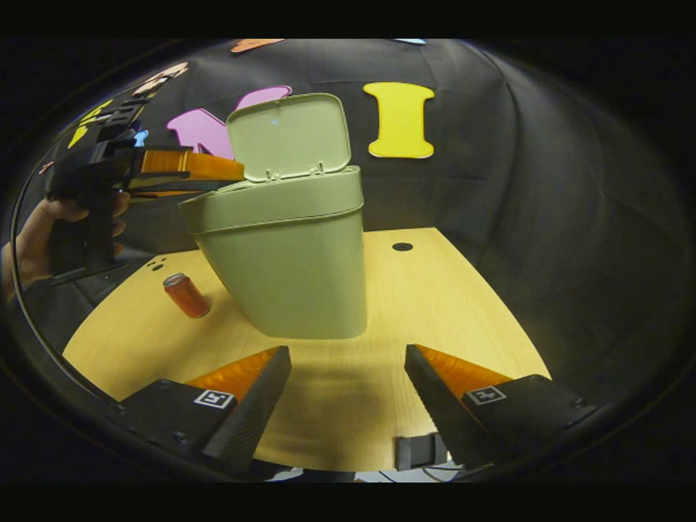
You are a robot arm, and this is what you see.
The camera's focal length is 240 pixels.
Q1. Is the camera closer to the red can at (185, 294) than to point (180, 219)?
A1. yes

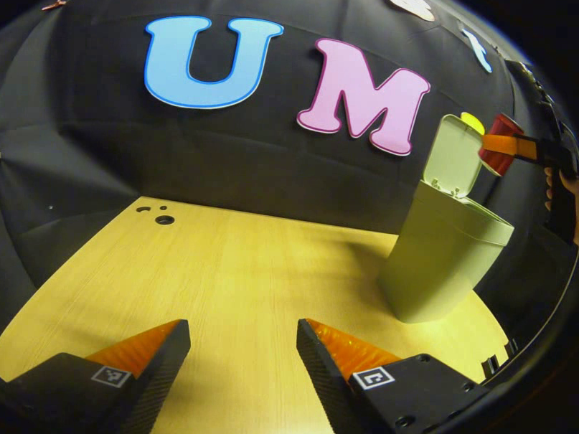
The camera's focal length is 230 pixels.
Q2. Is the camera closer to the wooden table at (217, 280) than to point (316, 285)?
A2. yes

